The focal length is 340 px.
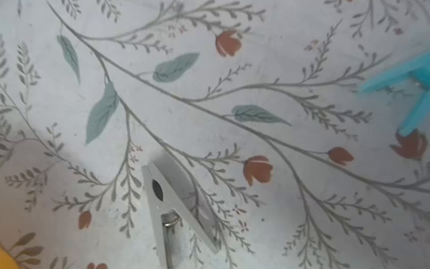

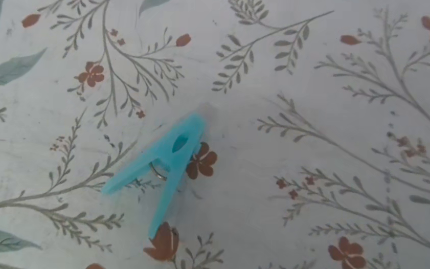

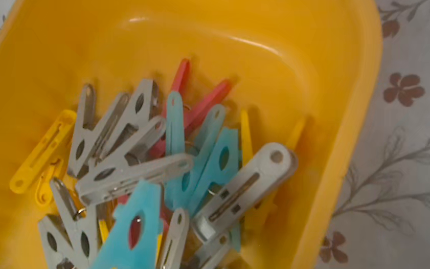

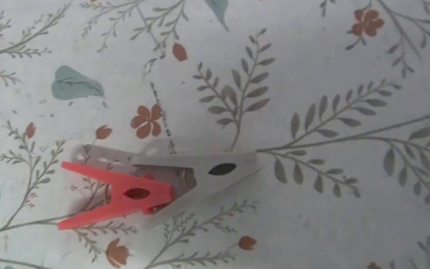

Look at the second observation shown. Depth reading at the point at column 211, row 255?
157 mm
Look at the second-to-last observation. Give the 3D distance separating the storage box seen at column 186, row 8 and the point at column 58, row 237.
142 mm
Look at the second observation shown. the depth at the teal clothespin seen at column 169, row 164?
155 mm
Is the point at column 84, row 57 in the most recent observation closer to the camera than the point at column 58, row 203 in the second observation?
No
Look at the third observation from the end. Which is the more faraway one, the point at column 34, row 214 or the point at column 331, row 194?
The point at column 331, row 194
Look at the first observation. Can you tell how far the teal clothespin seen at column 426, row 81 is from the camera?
198 mm
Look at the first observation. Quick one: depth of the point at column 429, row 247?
185 mm
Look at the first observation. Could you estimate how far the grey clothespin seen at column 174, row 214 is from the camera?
190 mm
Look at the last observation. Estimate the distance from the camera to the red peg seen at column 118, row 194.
148 mm
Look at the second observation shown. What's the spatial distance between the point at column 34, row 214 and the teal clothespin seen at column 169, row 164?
68 mm
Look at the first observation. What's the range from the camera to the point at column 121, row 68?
216 mm
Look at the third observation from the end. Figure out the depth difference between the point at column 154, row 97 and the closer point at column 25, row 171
23 mm
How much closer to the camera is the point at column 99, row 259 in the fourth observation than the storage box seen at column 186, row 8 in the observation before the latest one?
49 mm
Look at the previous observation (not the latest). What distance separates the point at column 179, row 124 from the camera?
185 mm
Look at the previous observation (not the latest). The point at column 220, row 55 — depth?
205 mm
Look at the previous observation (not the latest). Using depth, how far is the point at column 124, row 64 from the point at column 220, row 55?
60 mm
